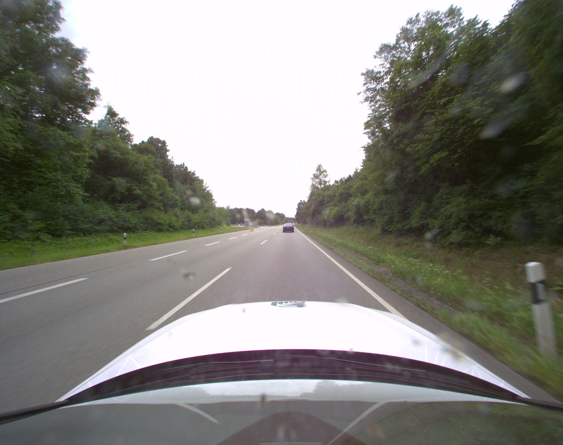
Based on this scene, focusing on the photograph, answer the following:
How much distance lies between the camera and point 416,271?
5.74 metres

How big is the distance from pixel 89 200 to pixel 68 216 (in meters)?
3.60

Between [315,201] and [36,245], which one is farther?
[315,201]

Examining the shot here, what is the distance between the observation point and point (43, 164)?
45.8 ft

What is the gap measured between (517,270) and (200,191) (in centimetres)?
5475

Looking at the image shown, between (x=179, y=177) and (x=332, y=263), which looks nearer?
(x=332, y=263)

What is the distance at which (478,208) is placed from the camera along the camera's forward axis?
7.33m

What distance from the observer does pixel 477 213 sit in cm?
715

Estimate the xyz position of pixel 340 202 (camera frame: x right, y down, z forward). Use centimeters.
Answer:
(840, -275, 3207)

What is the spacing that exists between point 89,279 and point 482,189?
1319 cm

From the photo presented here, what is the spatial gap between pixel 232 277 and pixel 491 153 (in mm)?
10014

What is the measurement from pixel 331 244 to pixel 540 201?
34.1 feet

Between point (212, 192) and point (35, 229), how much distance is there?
4610 cm

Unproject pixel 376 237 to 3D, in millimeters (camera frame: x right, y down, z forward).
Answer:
(6371, 1095, 14711)

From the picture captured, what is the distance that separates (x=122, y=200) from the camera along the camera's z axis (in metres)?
23.9

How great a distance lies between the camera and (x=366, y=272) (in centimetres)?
628

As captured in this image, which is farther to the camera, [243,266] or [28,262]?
[28,262]

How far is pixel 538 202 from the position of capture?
5606 millimetres

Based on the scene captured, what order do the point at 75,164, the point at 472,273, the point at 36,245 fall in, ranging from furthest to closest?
the point at 75,164
the point at 36,245
the point at 472,273

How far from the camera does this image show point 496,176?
8.64 metres

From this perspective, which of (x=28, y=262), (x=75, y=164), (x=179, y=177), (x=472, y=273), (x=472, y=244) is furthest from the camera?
(x=179, y=177)

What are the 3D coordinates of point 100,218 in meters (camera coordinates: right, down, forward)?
(-15.30, -0.19, 17.41)

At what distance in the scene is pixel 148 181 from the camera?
23.7m
